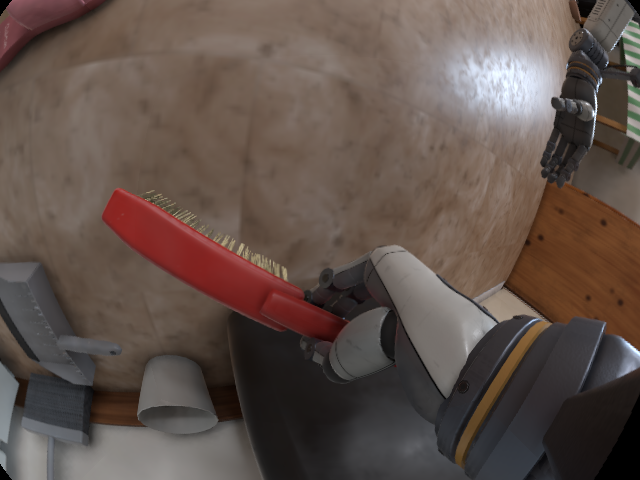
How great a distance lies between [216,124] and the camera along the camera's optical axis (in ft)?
0.732

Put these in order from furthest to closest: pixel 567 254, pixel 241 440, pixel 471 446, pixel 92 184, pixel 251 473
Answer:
1. pixel 567 254
2. pixel 241 440
3. pixel 251 473
4. pixel 92 184
5. pixel 471 446

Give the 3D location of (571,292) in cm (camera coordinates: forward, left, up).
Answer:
(72.0, -135.5, -28.3)

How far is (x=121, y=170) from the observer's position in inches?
7.57

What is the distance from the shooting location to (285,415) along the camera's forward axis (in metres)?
0.194

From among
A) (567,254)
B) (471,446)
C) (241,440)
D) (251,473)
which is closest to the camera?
(471,446)

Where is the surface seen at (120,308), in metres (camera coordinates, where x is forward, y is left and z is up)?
(0.256, 0.303, -0.104)

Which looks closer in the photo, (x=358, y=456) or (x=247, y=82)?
(x=358, y=456)

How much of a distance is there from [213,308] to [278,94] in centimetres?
31.5

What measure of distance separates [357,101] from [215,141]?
0.626 feet

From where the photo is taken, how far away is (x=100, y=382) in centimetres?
28.1

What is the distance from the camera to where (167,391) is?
0.260 meters

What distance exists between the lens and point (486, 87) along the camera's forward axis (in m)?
0.363

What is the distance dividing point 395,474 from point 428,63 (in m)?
0.551

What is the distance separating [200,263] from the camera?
0.453 ft

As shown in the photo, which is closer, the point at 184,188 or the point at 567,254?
the point at 184,188

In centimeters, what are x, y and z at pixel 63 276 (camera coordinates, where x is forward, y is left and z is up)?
(19.0, 37.0, -5.3)

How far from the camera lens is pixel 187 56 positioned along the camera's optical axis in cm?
16.9

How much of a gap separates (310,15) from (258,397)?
451 mm

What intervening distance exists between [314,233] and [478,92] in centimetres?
47.1

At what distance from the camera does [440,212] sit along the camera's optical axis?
0.465 meters

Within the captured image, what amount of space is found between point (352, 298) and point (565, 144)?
16.08 inches

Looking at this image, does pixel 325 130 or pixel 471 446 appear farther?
pixel 325 130
